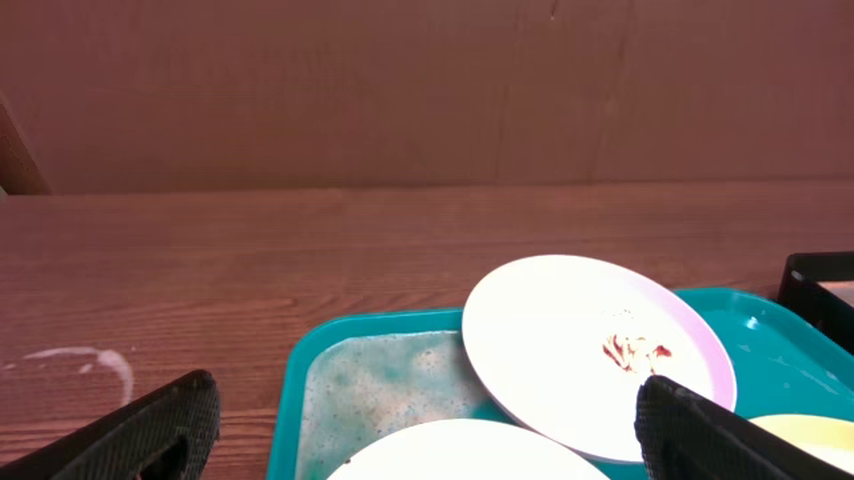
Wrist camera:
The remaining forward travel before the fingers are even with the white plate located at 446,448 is 7 cm.
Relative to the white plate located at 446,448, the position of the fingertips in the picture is higher.
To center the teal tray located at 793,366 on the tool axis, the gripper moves 28 cm to the right and 16 cm down.
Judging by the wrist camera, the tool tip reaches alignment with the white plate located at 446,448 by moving down.
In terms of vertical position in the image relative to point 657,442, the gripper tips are further up.
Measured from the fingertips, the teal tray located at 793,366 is 37 cm away.
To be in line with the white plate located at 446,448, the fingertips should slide 1 cm to the right.
